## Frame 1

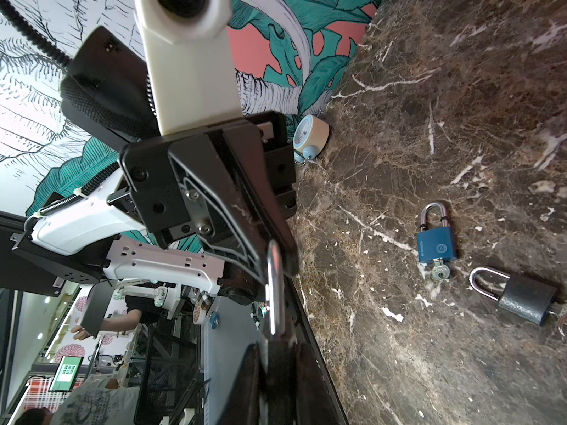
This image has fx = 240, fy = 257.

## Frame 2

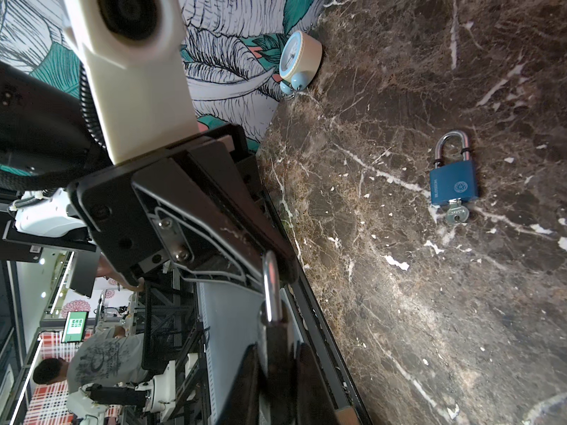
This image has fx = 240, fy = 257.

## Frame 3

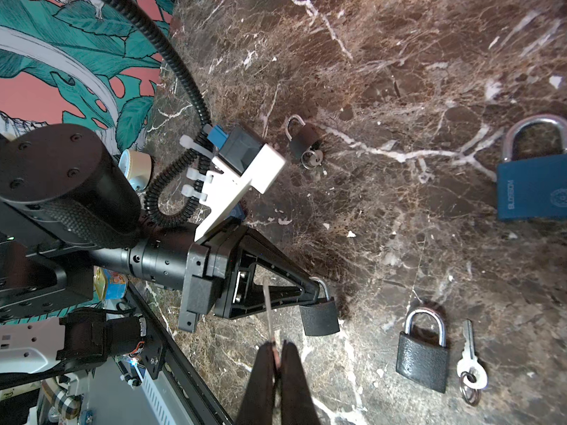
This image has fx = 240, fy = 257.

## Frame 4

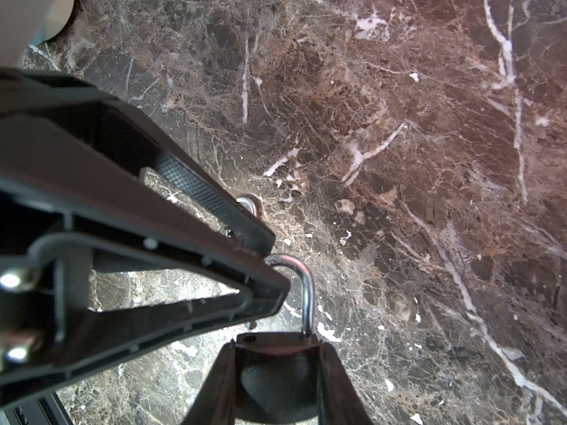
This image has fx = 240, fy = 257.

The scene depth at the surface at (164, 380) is 8.5 inches.
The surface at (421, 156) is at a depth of 8.2 inches.
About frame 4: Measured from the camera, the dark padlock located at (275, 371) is 3.1 inches away.
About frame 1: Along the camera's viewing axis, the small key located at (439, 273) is 10.7 inches out.
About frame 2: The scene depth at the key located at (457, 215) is 9.3 inches.
